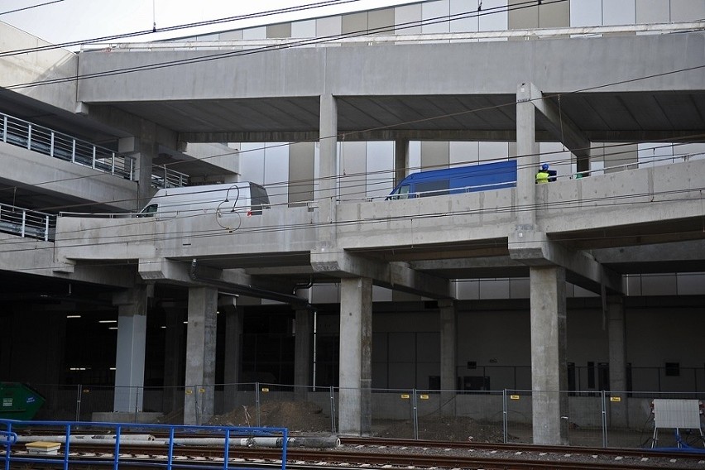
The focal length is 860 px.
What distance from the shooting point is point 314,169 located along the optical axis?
1922 inches

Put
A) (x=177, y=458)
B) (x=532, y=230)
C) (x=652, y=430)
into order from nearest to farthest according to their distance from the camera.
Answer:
(x=177, y=458) < (x=532, y=230) < (x=652, y=430)

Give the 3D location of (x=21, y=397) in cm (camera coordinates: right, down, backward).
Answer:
(-1491, 734, -3872)

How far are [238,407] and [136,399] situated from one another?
4682 mm

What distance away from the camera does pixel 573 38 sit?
29.9m

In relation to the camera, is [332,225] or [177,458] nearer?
[177,458]

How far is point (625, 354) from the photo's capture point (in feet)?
139

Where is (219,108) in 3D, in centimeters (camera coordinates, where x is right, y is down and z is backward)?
(-565, -537, -3653)

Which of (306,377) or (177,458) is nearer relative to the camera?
(177,458)

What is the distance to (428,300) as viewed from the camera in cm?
4853

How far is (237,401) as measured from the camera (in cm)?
4197

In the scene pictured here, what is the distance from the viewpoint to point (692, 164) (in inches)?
1001

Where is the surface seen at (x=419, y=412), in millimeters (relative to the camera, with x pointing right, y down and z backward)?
(3413, 8983, -43438)

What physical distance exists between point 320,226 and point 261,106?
6689mm

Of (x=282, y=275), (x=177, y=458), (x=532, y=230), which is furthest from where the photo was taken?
(x=282, y=275)

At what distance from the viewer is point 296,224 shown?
108 ft

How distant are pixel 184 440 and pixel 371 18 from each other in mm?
34580

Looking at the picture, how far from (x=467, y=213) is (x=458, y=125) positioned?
8.09 meters

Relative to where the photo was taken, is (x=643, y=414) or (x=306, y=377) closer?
(x=643, y=414)

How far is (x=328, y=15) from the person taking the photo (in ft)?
167

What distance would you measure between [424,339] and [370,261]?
17.0 meters

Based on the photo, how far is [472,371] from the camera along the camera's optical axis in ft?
159

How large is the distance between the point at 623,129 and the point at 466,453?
1746 cm
